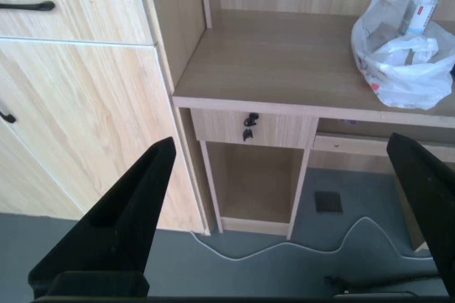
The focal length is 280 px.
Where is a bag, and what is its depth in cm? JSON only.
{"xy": [410, 85], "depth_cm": 52.6}
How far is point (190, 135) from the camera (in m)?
0.689
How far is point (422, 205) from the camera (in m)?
0.102
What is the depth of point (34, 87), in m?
0.574
